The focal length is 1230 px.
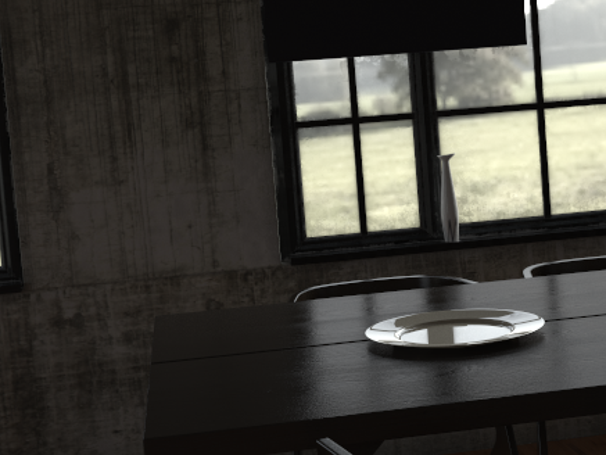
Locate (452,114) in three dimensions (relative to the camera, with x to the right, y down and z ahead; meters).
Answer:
(0.71, -0.53, 5.75)

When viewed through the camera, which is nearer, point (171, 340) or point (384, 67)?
point (171, 340)

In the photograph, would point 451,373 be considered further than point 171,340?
No

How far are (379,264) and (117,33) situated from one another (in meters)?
1.58

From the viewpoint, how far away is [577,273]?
14.8ft

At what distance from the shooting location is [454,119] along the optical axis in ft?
18.9

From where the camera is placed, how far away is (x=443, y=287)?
14.6 feet

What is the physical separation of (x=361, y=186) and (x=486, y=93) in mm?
741

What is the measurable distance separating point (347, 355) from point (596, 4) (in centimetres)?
300

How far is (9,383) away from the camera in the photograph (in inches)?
219

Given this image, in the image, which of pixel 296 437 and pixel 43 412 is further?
pixel 43 412

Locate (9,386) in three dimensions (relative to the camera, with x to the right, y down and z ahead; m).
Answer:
(-1.30, 0.70, 5.57)

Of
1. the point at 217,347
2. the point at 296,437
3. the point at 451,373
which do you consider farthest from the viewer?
the point at 217,347

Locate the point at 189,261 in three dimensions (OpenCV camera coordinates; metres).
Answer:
(-0.51, 0.15, 5.60)

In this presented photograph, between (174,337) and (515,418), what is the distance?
1405 mm

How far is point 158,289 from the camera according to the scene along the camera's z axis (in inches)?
220

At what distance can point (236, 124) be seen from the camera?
18.2ft

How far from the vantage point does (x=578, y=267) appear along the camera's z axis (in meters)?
4.92

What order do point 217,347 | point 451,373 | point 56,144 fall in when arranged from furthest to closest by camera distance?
point 56,144 > point 217,347 > point 451,373

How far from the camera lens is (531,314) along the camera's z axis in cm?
369

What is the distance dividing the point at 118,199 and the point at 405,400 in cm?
288

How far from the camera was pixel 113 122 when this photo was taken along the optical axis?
5503 millimetres

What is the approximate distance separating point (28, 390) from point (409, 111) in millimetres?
2136
